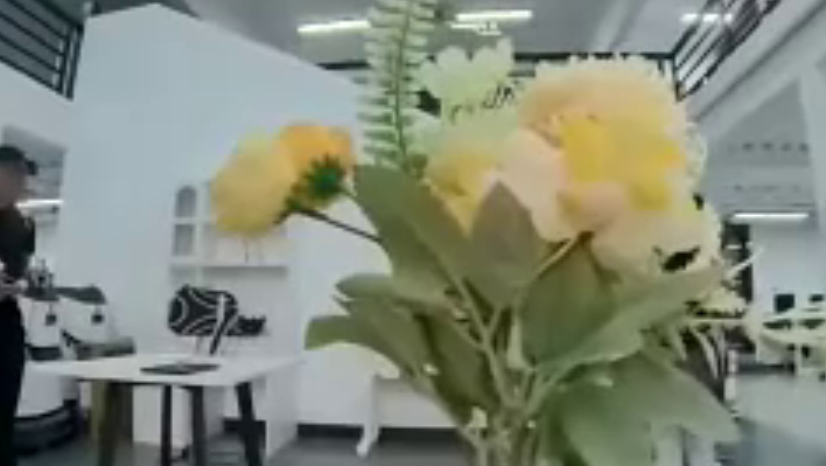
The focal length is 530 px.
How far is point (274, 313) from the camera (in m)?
3.569
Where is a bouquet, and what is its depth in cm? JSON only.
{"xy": [547, 296], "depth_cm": 15.2}
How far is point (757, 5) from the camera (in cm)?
386.2
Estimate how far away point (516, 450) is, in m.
0.156
